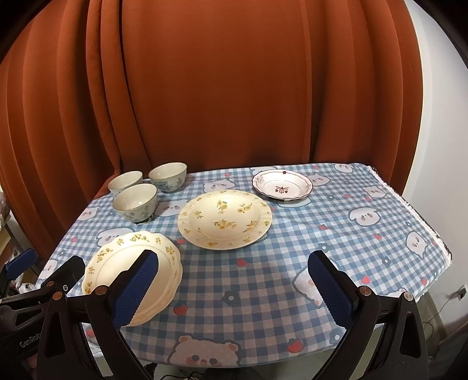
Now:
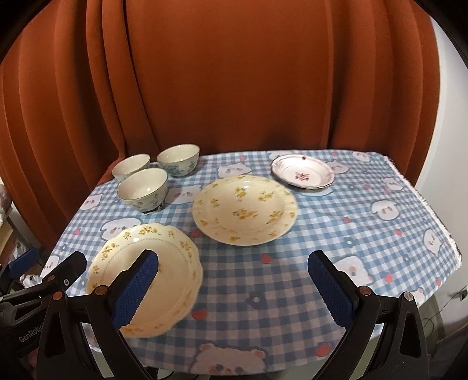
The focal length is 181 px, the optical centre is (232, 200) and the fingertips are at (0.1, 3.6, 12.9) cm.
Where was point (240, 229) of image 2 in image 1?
[219, 236]
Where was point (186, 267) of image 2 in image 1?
[169, 269]
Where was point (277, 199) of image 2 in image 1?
[254, 210]
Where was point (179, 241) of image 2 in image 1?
[164, 247]
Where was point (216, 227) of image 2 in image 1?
[197, 235]
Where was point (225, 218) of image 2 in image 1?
[206, 228]
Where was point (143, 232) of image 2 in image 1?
[134, 239]
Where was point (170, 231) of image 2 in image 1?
[157, 238]
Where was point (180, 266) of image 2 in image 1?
[165, 268]
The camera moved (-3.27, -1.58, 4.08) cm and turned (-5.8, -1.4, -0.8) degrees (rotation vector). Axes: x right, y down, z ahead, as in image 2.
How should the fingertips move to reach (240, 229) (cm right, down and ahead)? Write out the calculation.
In image 1: (219, 236)
Lens distortion: small
Corrected for the turn = (219, 236) rotated by (5.8, 1.4, 0.8) degrees = (223, 217)
Shift in x = 223 - 240 = -17 px
Pixels from centre = 223 - 232 = -9 px
Depth = (focal length · move right - pixels from centre · move ahead) / shift = (181 · (-3.27) - (-9) · 4.08) / (-17) = (-591.87 - (-36.72)) / (-17) = -555.15 / (-17) = 32.7 cm
Right of the camera = (x - centre x) · depth / focal length = (240 - 232) · 32.7 / 181 = 1.4 cm
Down from the camera = (y - centre y) · depth / focal length = (229 - 200) · 32.7 / 181 = 5.2 cm
Offset = (right, down, depth) - fingertips = (1.4, 5.2, 32.7) - (0.1, 3.6, 12.9) = (1.3, 1.6, 19.8) cm
Between the fingers? no
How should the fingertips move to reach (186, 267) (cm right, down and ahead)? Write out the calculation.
In image 1: (169, 269)
Lens distortion: too large to triangulate
Estimated depth ≈ 26.7 cm
Right of the camera ≈ -7.4 cm
Down from the camera ≈ 10.8 cm
Offset = (right, down, depth) - fingertips = (-7.4, 10.8, 26.7) - (0.1, 3.6, 12.9) = (-7.5, 7.2, 13.8) cm
Between the fingers? no
